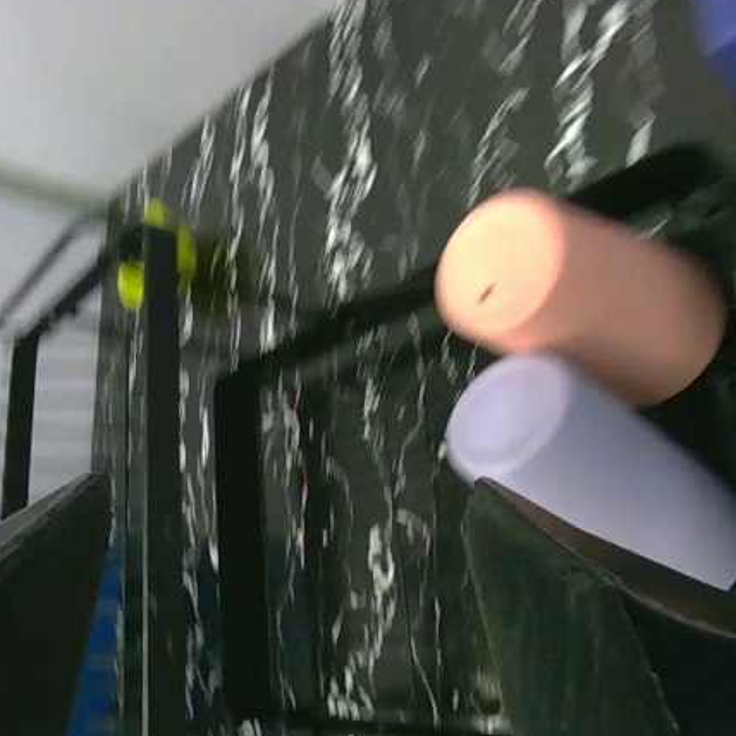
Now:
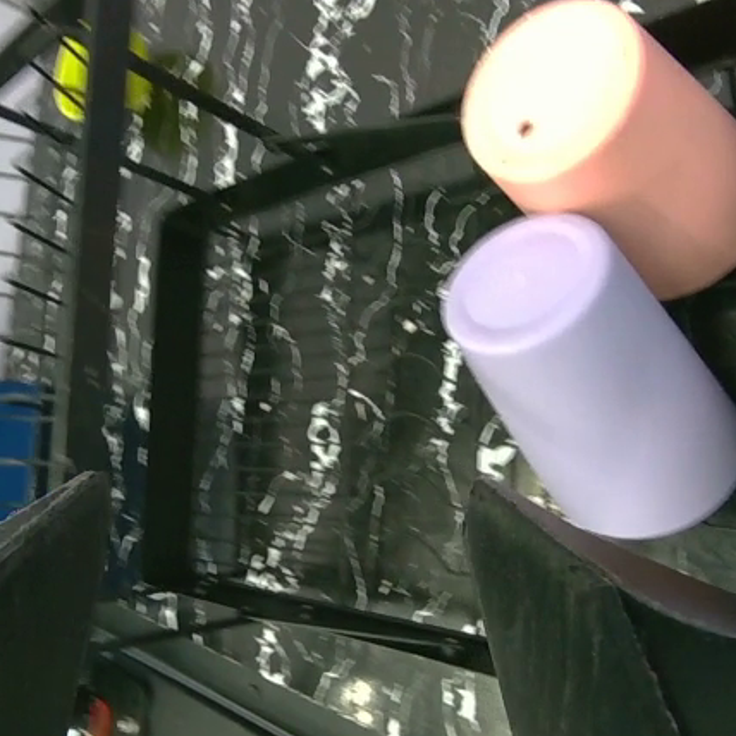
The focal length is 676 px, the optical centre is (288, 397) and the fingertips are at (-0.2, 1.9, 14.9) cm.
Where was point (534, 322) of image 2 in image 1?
[522, 441]
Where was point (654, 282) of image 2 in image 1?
[629, 396]
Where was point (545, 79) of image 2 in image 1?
[495, 254]
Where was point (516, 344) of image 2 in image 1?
[512, 461]
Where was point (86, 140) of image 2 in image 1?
[146, 334]
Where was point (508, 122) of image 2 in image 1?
[474, 289]
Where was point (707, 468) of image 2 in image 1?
[711, 550]
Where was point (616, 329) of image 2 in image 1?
[592, 439]
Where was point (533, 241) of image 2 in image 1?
[509, 377]
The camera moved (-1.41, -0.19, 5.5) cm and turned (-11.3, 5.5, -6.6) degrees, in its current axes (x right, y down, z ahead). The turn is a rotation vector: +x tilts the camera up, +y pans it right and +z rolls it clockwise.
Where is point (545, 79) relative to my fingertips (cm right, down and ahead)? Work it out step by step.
Match in image 1: (495, 254)
Lens distortion: small
With the camera's turn undone = (495, 254) rotated by (11.3, -5.5, 6.6) degrees = (459, 135)
Disparity in x = 459 − 545 = -86 px
Pixels from centre = 459 − 288 = 171 px
Depth = (focal length × move right − pixels from centre × move ahead) ÷ disparity = (676 × (-1.41) − 171 × 5.5) ÷ (-86) = (-953.16 − 940.5) ÷ (-86) = -1893.66 ÷ (-86) = 22.0 cm
Right of the camera ≈ 8.5 cm
Down from the camera ≈ -10.5 cm
From the fingertips = (right, down, depth) − fingertips = (8.5, -10.5, 22.0) − (-0.2, 1.9, 14.9) = (8.7, -12.4, 7.1) cm
Between the fingers? no
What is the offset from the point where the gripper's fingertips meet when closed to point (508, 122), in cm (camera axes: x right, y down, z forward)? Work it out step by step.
Match in image 1: (474, 289)
Lens distortion: small
With the camera's turn undone = (474, 289) rotated by (11.3, -5.5, 6.6) degrees = (432, 170)
Disparity in x = 432 − 508 = -76 px
Pixels from centre = 432 − 288 = 144 px
Depth = (focal length × move right − pixels from centre × move ahead) ÷ disparity = (676 × (-1.41) − 144 × 5.5) ÷ (-76) = (-953.16 − 792) ÷ (-76) = -1745.16 ÷ (-76) = 23.0 cm
Right of the camera = (x − centre x) × depth ÷ focal length = (508 − 288) × 23.0 ÷ 676 = 7.5 cm
Down from the camera = (y − centre y) × depth ÷ focal length = (122 − 397) × 23.0 ÷ 676 = -9.4 cm
From the fingertips = (right, down, depth) − fingertips = (7.5, -9.4, 23.0) − (-0.2, 1.9, 14.9) = (7.7, -11.3, 8.1) cm
Between the fingers? no
